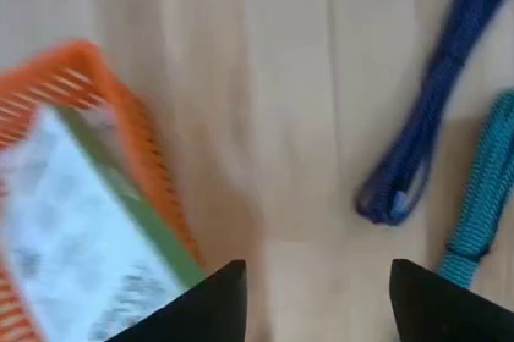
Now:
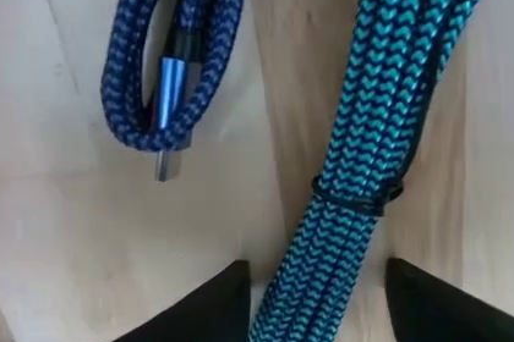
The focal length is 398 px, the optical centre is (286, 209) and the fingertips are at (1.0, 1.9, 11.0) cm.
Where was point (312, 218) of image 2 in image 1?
[446, 262]
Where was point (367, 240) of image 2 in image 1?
[472, 275]
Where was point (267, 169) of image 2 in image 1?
[423, 244]
